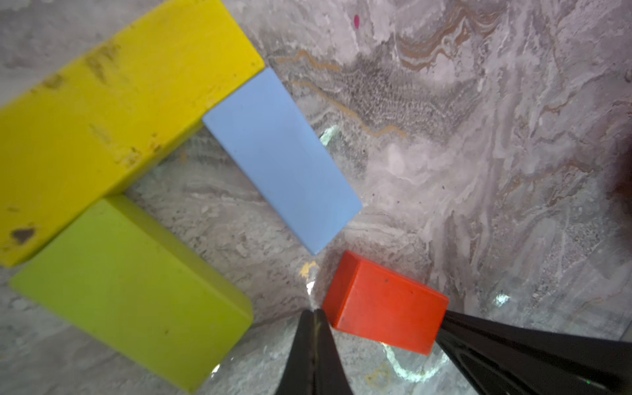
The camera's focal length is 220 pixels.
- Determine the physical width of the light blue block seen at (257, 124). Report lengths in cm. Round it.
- Approx. 3 centimetres
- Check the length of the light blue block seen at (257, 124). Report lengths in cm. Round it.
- Approx. 6 centimetres
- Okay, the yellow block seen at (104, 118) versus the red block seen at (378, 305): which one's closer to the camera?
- The yellow block
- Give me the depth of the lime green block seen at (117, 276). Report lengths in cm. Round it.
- Approx. 7 centimetres
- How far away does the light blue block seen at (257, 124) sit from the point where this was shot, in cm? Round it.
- Approx. 7 centimetres
